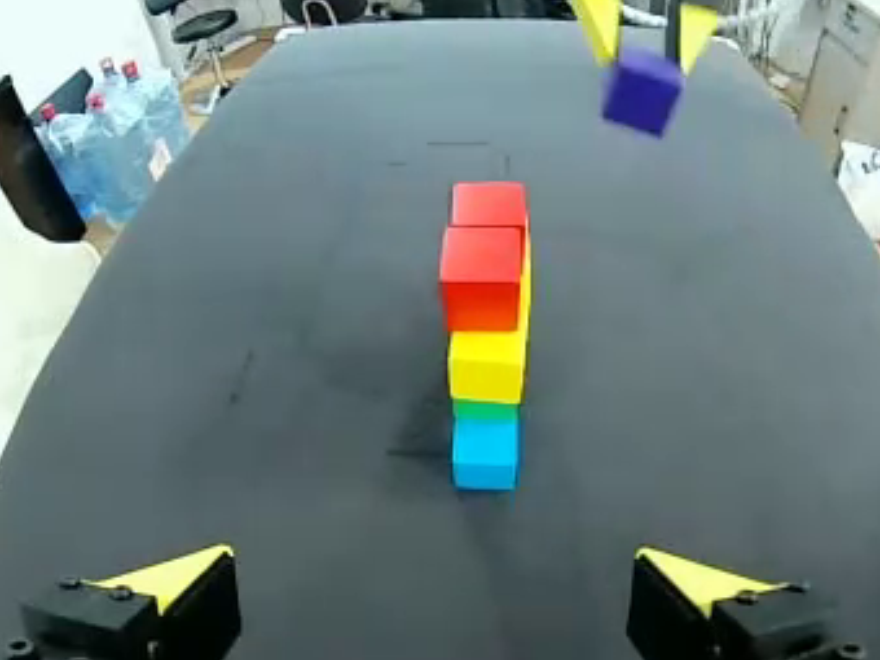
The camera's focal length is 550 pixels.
how wide would u say the red cube located at (477,254) is
[m] Roughly is fine.
Answer:
0.03 m
how wide would u say the blue cube located at (485,443) is
[m] Roughly is fine.
Answer:
0.03 m
The blue cube located at (485,443) and the purple cube located at (645,81): which is further from the camera?
Answer:
the blue cube
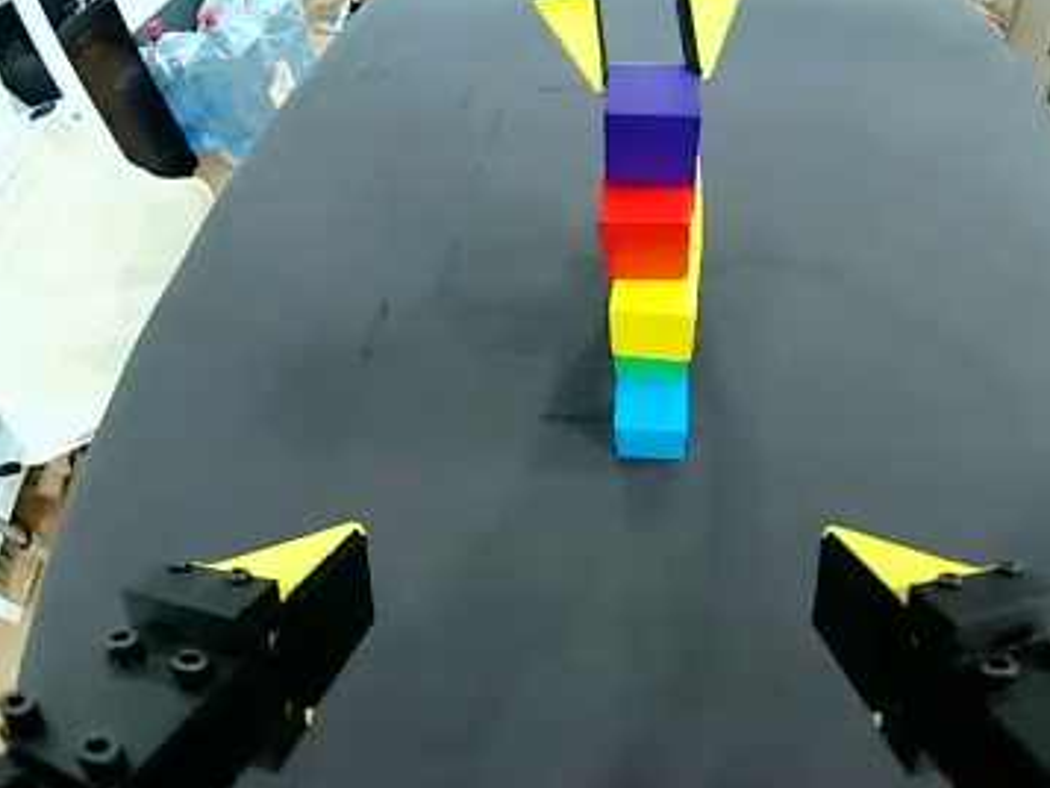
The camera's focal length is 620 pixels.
how wide would u say the purple cube located at (651,98) is
[m] Roughly is fine.
Answer:
0.03 m
The blue cube located at (651,407) and the red cube located at (642,221): which is further from the camera?
Answer:
the blue cube
